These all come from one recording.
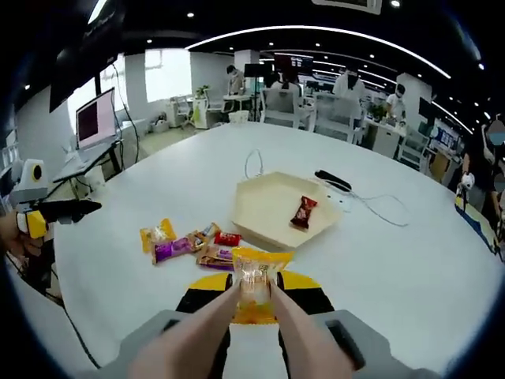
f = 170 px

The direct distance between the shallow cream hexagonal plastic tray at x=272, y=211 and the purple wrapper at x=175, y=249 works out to 201 mm.
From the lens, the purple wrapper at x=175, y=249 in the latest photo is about 243 mm away.
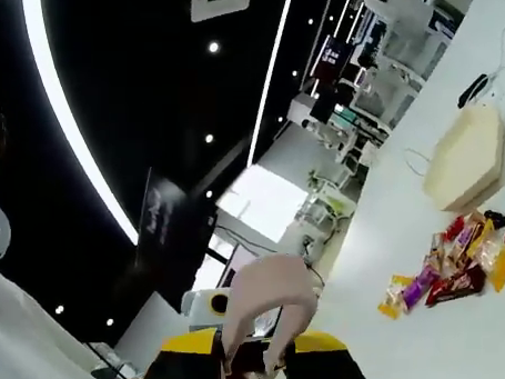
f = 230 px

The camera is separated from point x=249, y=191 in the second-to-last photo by 379 mm.
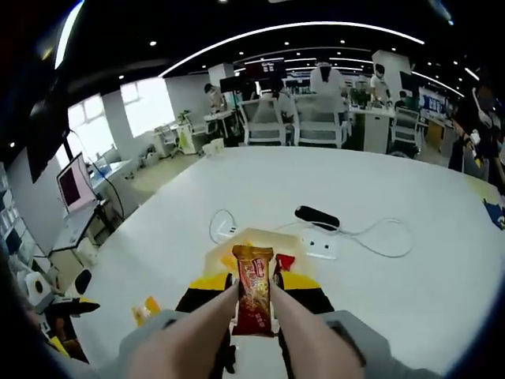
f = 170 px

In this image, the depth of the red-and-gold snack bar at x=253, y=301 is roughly 103 mm.
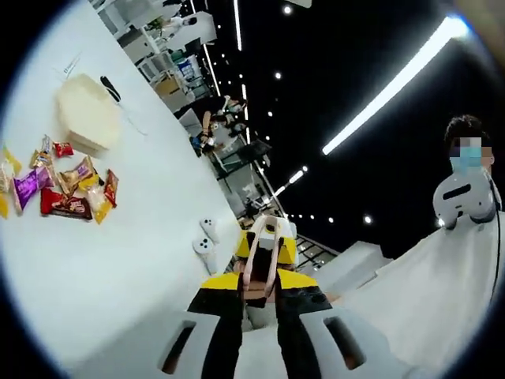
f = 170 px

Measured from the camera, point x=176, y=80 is 3188 mm away.
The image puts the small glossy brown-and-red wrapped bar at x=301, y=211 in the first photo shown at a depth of 319 mm.
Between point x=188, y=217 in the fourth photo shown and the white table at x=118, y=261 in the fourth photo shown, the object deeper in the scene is point x=188, y=217 in the fourth photo shown.
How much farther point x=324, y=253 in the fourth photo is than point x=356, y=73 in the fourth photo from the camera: 3104 mm.
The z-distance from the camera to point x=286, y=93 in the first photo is 1556 mm.
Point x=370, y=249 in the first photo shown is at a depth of 258 mm.
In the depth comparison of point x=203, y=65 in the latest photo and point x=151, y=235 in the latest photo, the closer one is point x=151, y=235 in the latest photo.
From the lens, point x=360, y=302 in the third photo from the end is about 416 mm away.
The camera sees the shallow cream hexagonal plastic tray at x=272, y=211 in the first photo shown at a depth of 339 mm.
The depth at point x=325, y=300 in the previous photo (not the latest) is 68 mm.
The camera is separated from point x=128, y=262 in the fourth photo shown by 204 mm.
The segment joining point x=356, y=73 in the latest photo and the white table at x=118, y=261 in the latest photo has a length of 2805 mm.
